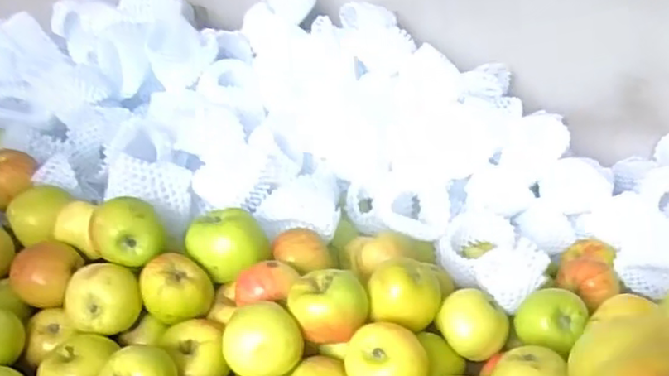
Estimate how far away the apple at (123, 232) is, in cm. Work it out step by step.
Endpoints: (89, 232), (166, 232)
Actual size: about 6.9 cm
Apparent size = 166 - 89 = 77 px
Focal length: about 660 px
Distance from the camera = focal length * actual size / apparent size = 660 * 6.9 / 77 = 59.1 cm
